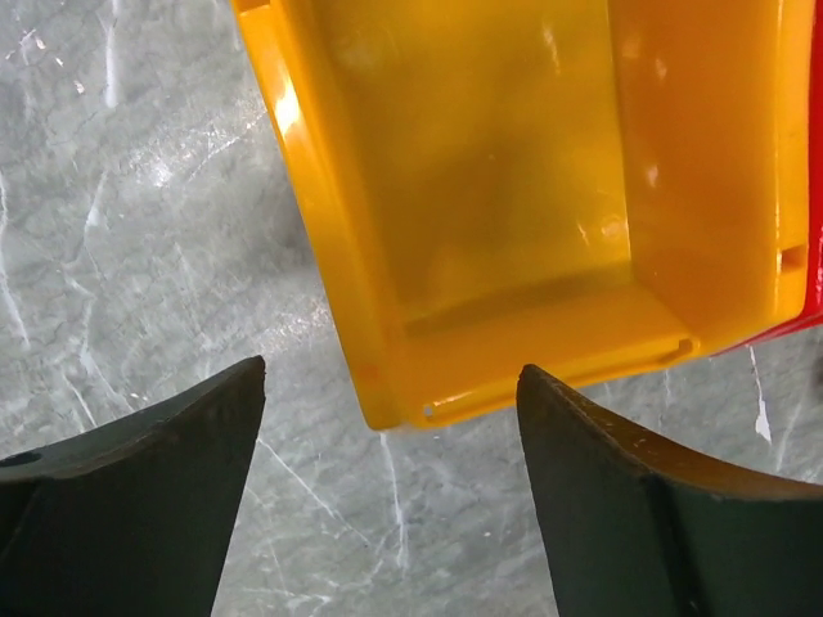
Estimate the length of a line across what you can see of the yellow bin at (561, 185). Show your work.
Actual size ≈ 12.4 cm
Opposite edges: (302, 214), (806, 214)
Apparent size = 806 − 302 = 504 px
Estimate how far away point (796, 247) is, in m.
0.128
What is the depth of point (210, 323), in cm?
20.4
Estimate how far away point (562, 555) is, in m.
0.103
